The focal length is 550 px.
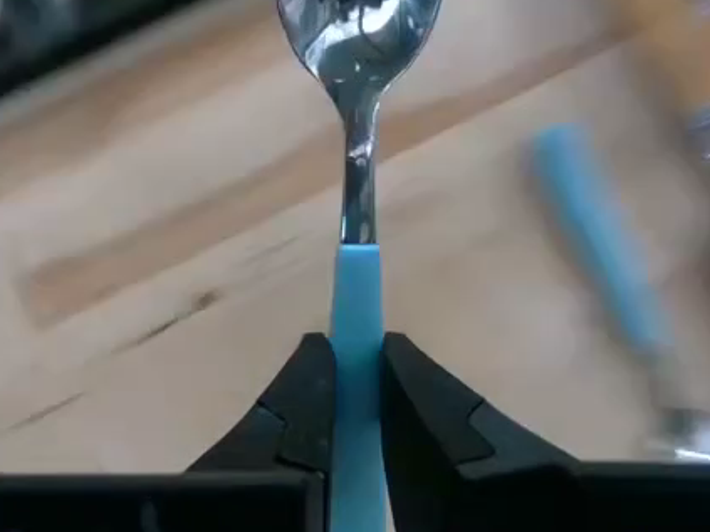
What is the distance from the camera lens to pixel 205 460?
0.196ft

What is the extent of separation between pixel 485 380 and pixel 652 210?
3.58 inches

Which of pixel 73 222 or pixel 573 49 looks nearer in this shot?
pixel 73 222

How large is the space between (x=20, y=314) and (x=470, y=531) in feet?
0.657

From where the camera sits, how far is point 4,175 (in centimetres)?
20.3

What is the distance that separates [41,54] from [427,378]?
20.8 centimetres

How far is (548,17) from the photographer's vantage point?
0.225 meters

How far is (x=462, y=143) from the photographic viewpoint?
0.217 metres

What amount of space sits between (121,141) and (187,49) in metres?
0.046

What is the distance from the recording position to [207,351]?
0.200 m

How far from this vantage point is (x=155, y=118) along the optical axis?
210 millimetres

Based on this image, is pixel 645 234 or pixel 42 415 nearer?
pixel 42 415

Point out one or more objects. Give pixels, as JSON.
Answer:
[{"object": "spoon", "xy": [358, 62]}]

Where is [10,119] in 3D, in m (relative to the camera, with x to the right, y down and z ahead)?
(-0.139, -0.059, 0.206)

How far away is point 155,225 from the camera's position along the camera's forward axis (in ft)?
0.672

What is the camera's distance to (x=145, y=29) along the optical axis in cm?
21.4

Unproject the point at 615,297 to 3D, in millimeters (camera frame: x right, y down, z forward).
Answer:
(96, 12, 211)

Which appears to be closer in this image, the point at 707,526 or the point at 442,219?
the point at 707,526
